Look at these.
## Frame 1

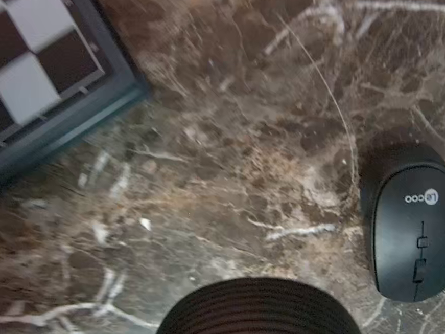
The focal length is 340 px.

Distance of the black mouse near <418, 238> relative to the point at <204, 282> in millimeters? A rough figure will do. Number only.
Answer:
142
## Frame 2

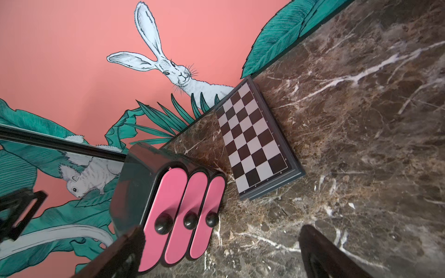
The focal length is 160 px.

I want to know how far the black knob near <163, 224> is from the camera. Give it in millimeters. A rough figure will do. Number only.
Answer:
268
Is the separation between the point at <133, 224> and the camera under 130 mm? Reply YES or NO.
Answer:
NO
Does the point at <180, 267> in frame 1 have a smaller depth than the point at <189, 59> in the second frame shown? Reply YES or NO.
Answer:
YES
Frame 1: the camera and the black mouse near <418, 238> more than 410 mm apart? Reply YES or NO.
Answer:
NO
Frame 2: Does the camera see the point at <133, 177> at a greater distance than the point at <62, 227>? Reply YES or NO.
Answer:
NO
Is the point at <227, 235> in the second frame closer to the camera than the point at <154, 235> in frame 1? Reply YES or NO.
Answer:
NO
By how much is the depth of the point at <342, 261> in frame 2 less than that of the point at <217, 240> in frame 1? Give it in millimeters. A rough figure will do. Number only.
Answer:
172
